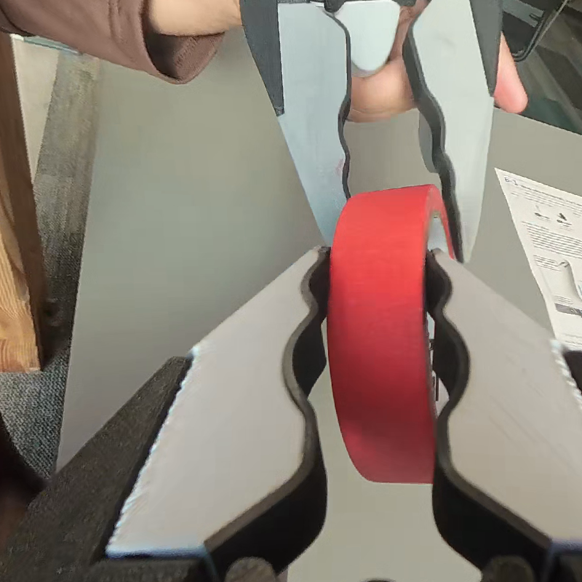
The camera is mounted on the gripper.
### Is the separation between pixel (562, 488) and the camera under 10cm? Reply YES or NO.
YES

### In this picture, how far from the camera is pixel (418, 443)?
12.0cm

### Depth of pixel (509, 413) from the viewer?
7.6cm

